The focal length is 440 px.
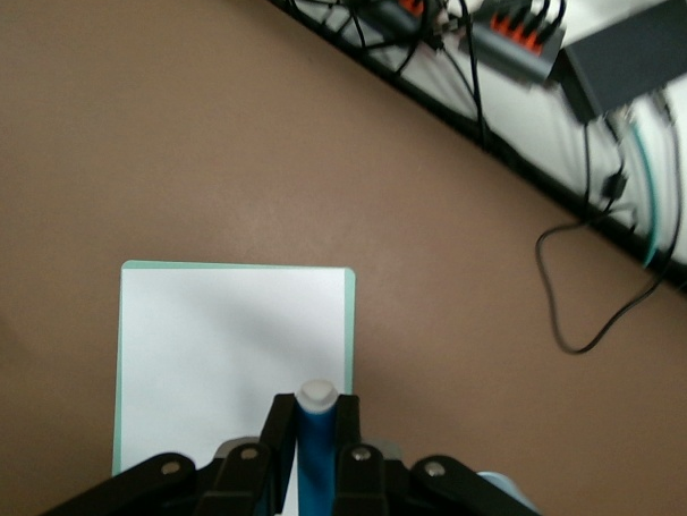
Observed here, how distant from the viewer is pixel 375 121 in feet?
1.457

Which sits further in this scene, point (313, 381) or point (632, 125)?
point (632, 125)

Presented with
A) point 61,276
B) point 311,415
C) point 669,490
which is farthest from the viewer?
point 669,490

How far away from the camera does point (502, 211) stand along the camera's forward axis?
453 millimetres

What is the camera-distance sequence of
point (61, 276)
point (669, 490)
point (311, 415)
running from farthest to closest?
1. point (669, 490)
2. point (61, 276)
3. point (311, 415)

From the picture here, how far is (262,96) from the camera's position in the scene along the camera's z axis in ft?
1.426

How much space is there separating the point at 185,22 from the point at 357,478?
1.509 ft

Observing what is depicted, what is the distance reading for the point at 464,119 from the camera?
0.459 m

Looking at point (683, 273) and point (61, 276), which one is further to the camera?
point (683, 273)

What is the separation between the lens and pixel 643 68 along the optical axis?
0.449m

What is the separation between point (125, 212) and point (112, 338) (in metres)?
0.120

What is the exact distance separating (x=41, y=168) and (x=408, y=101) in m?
0.360

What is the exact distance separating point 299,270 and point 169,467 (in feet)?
1.058

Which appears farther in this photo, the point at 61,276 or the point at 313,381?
the point at 61,276

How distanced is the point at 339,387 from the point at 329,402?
284mm

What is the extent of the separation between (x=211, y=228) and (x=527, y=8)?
376 mm

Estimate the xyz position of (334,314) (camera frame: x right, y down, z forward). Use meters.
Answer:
(-0.008, 0.056, 0.430)

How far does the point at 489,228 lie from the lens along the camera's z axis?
450 mm

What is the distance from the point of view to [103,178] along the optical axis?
41.7 cm

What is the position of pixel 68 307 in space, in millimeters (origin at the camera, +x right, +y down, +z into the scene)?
(-257, 47, 409)

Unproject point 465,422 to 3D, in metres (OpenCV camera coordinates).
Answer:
(0.123, 0.166, 0.439)

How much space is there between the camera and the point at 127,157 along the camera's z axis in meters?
0.420

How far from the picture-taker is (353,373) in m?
0.431
